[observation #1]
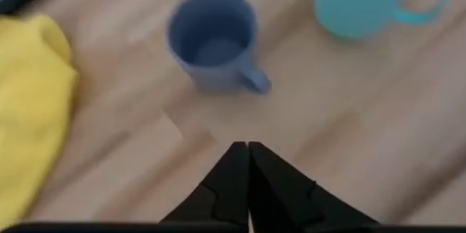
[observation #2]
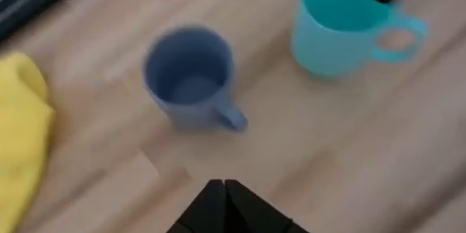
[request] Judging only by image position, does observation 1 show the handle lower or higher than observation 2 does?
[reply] higher
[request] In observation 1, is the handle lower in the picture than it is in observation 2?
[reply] no
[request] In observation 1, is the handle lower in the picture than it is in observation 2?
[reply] no
